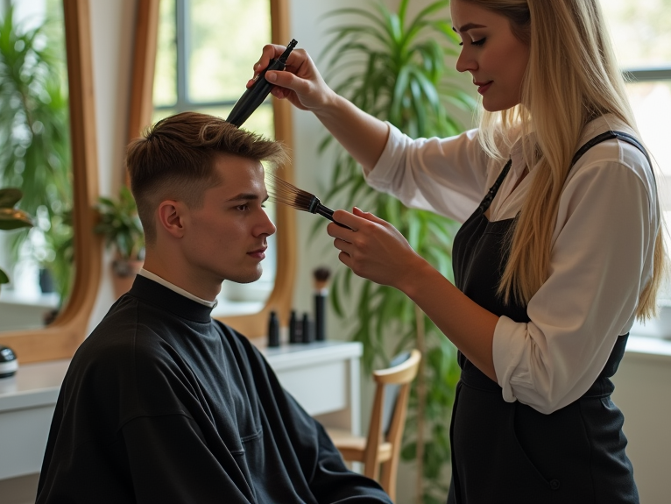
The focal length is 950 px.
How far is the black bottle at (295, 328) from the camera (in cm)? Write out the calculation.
Opposite edges: (293, 309), (293, 344)
Real span ≈ 12.1 cm
Span in the image = 344 - 309 = 35 px
Distance from the camera = focal length * real span / span in the image = 950 * 12.1 / 35 = 328.4 cm
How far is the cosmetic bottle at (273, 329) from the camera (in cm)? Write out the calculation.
Opposite edges: (273, 311), (273, 347)
Real span ≈ 12.4 cm
Span in the image = 347 - 311 = 36 px
Distance from the camera = focal length * real span / span in the image = 950 * 12.4 / 36 = 327.2 cm
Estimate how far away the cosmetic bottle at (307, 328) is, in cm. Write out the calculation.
Opposite edges: (305, 312), (307, 343)
Real span ≈ 10.8 cm
Span in the image = sqrt((307 - 305)^2 + (343 - 312)^2) = 31 px
Distance from the camera = focal length * real span / span in the image = 950 * 10.8 / 31 = 331.0 cm
